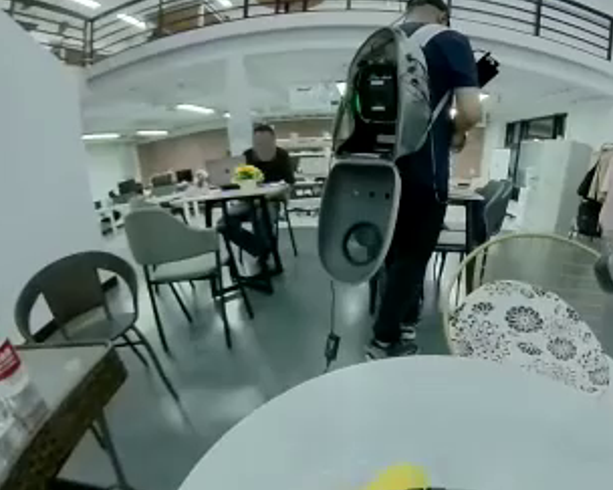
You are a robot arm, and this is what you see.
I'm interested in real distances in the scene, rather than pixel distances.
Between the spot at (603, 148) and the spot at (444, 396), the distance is 5.1 m.
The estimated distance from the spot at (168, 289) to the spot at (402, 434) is 2.8 m.
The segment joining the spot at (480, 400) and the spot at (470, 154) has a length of 6.5 m.
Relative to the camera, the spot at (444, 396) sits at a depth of 0.3 m.
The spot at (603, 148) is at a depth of 3.1 m.
